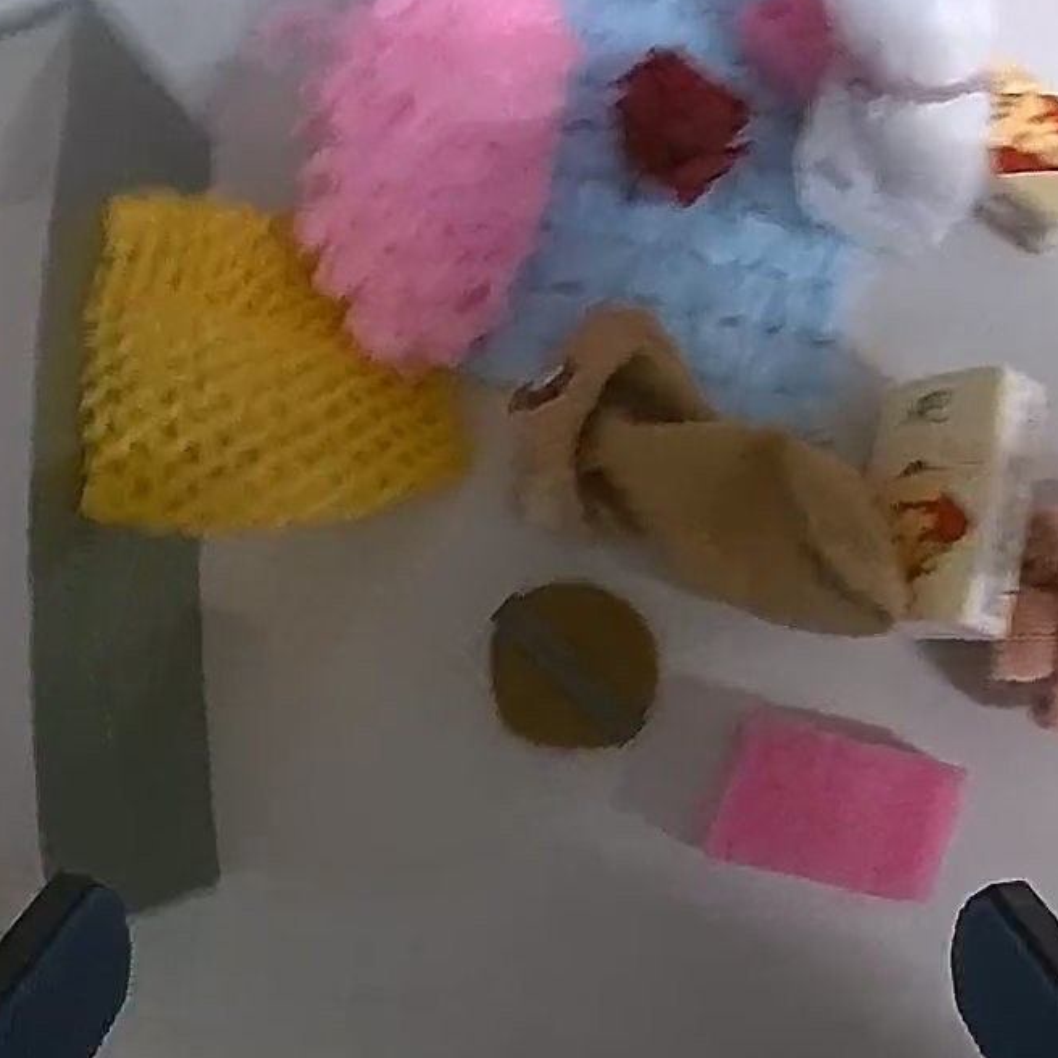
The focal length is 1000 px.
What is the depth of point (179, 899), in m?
0.280
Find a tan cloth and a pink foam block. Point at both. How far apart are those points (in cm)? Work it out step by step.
Tan cloth: at (753, 520), depth ≈ 25.9 cm
Pink foam block: at (816, 803), depth ≈ 27.9 cm
Gap across the image ≈ 8.4 cm
Depth gap = 27.9 − 25.9 = 2.0 cm
Total distance = √(gap across the image² + depth gap²) = √(8.4² + 2.0²) = 8.6 cm
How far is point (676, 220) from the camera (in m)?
0.320
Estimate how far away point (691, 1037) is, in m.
0.284
